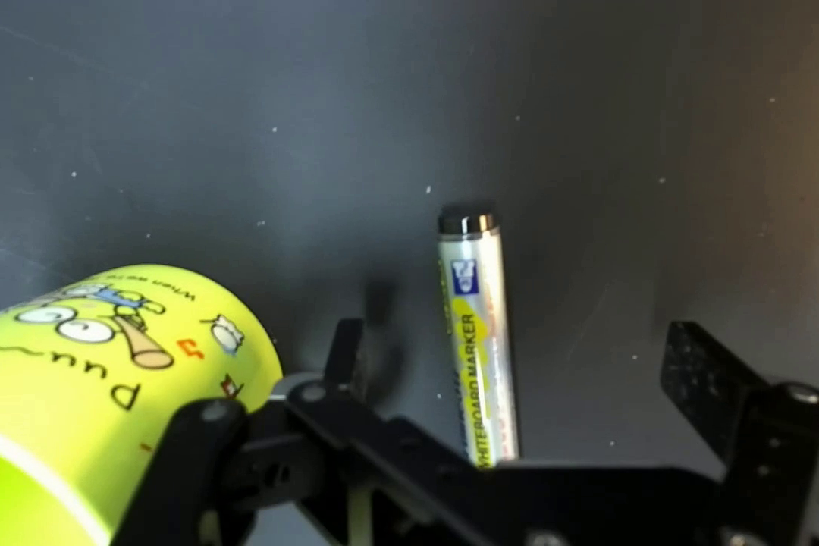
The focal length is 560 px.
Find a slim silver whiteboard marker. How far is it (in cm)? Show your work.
Pixel: (482, 325)
Opposite edges: (451, 337), (508, 332)
Apparent size = √((508 - 451)² + (337 - 332)²) = 57 px
True size ≈ 1.8 cm
Distance = focal length · true size / apparent size = 560 · 1.8 / 57 = 17.7 cm
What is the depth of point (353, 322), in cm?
15.1
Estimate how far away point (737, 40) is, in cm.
15.6
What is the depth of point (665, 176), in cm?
16.6
